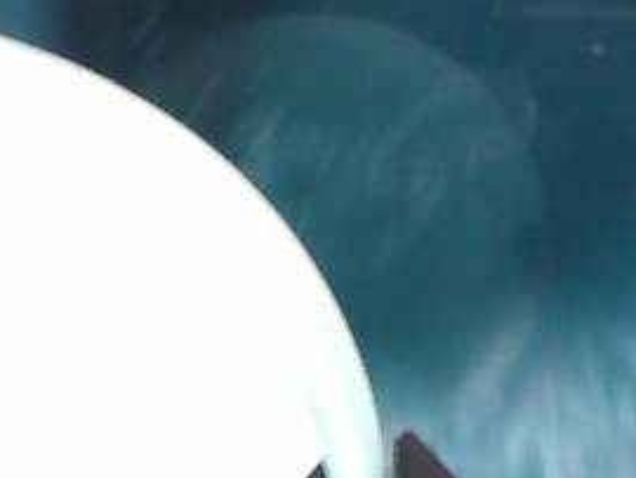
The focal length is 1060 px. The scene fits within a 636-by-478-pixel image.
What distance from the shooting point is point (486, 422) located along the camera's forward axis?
191 millimetres

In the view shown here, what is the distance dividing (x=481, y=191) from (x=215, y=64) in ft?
0.173

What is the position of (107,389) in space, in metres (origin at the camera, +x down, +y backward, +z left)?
(0.022, -0.157, 0.030)

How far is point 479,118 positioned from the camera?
0.181 meters

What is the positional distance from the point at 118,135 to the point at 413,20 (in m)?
0.058

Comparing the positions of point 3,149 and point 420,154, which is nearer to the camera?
point 3,149

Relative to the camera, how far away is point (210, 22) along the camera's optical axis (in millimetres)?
189

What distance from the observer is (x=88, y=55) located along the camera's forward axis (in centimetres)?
19.7

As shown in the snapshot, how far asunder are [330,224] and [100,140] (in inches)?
2.09

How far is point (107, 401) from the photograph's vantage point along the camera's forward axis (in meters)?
0.157

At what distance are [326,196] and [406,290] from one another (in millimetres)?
22

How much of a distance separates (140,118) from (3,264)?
0.031 metres

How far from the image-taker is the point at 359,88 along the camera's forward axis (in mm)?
185

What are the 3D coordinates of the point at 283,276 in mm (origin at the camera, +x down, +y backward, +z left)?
(5, -141, 4)

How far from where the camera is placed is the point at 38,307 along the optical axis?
6.23 inches

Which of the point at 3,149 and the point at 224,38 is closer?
the point at 3,149

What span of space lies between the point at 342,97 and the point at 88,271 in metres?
0.057

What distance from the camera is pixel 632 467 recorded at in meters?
0.186

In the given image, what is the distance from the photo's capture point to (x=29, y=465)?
16.0 cm

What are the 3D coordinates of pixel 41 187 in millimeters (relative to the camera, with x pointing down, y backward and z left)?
(-8, -156, 40)
